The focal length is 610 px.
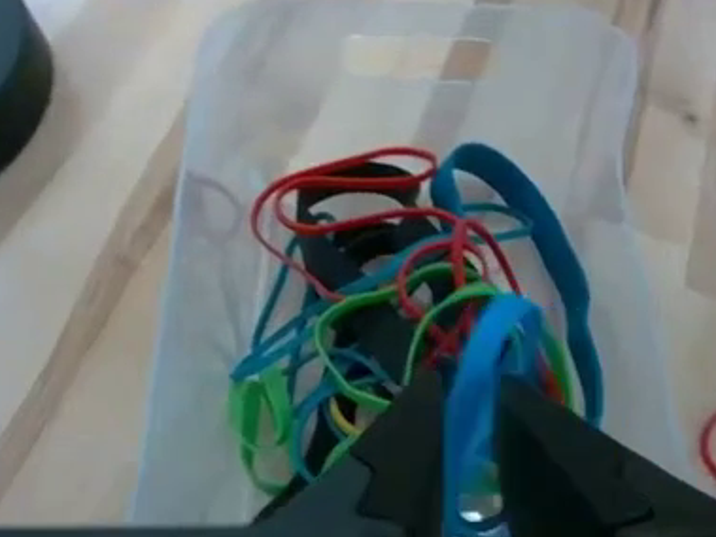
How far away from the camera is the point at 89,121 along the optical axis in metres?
0.28

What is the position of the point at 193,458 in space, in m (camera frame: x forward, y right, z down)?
(0.213, -0.056, 0.065)

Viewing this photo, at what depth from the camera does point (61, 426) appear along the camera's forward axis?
21.9cm

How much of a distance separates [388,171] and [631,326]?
115 mm

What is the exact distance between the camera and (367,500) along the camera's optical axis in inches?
2.43

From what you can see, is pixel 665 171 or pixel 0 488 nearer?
pixel 0 488

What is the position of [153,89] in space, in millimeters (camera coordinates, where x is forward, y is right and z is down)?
(291, -92, -81)

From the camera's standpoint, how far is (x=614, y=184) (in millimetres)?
266

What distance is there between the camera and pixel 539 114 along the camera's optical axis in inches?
11.20

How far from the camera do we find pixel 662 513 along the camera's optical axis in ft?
0.18

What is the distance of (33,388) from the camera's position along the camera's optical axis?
0.23 meters

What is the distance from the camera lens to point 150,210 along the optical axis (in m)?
0.26

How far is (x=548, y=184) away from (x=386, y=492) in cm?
22.6

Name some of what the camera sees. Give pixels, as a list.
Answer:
- blue rubber band (488,356)

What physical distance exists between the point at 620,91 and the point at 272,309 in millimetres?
198

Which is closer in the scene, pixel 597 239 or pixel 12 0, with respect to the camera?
pixel 597 239

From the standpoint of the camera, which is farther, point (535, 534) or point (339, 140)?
point (339, 140)

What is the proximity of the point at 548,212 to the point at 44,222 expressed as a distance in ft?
0.67
